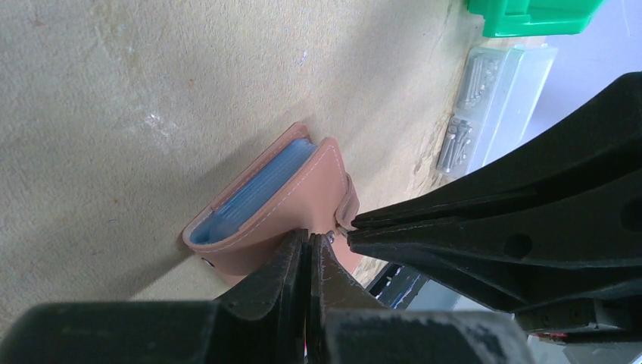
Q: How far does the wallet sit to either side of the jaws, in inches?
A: 0.2 inches to the left
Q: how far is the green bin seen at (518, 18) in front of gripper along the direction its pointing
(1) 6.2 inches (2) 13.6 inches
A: (1)
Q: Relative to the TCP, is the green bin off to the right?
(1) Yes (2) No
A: (1)
